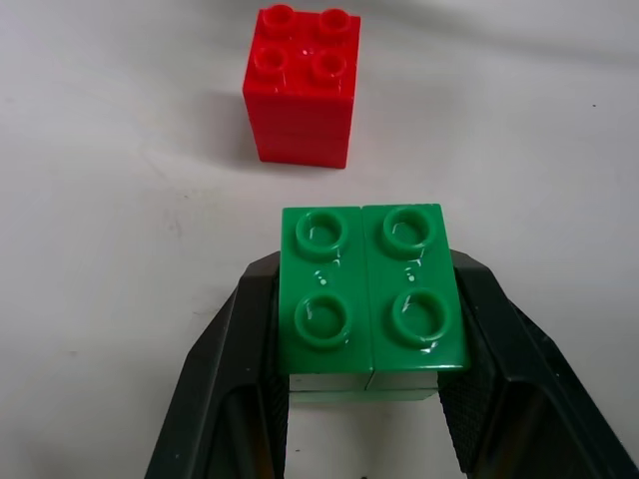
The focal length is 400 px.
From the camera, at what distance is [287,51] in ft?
0.371

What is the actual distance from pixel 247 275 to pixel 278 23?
0.081m

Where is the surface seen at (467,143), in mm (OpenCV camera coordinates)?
(53, -35, 141)

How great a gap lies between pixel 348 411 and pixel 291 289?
0.148 feet

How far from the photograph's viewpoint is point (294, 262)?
7.7 centimetres

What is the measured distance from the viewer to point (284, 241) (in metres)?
0.080

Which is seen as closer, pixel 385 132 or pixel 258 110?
pixel 258 110

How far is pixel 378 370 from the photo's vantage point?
67 mm

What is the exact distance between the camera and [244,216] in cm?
13.3

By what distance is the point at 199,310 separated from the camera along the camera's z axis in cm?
12.0

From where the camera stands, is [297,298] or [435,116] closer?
[297,298]

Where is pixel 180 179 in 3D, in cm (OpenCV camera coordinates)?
(-4.9, -2.2, 13.8)

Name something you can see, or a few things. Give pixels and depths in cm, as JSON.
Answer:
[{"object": "green cube", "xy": [371, 289], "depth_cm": 7.4}]

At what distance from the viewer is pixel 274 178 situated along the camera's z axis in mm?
138

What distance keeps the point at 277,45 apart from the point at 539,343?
101mm

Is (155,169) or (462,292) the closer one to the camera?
(462,292)

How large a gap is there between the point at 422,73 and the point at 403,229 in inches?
3.87

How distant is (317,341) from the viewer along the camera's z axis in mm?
68
